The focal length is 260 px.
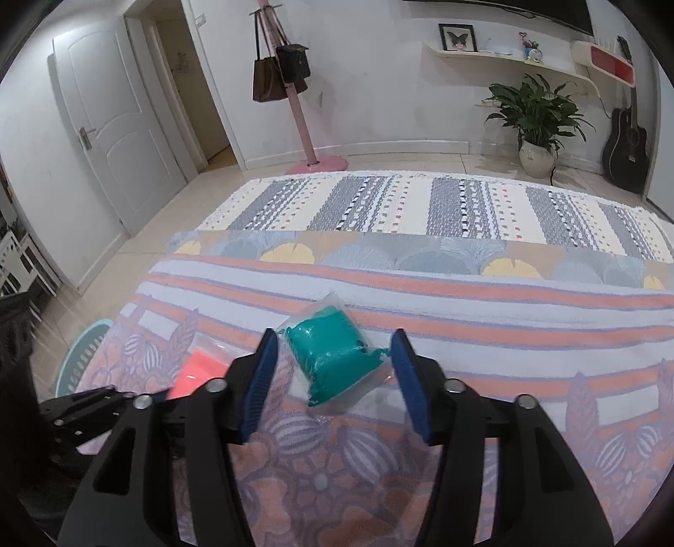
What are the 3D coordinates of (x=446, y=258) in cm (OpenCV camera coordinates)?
(8.9, -1.2, 19.7)

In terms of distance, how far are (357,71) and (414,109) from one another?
37.8 cm

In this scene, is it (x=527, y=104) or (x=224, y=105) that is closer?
(x=527, y=104)

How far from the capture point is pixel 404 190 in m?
0.289

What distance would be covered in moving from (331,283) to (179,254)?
224 millimetres

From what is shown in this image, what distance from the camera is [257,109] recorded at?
1394 mm

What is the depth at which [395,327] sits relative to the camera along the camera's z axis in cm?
16.3

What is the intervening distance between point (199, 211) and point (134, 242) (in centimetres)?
62.9

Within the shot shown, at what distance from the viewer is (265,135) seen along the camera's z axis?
153.7 cm

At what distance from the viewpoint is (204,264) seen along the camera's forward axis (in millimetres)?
259

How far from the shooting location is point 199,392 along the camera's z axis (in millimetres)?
68

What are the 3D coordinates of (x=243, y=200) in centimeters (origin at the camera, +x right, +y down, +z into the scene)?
(-14.3, -11.2, 37.2)

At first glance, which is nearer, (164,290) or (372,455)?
(372,455)

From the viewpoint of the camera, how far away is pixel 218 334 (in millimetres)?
188

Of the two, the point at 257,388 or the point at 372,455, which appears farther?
the point at 372,455

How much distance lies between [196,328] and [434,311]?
0.190 meters

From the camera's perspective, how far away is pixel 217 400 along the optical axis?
6.7 centimetres
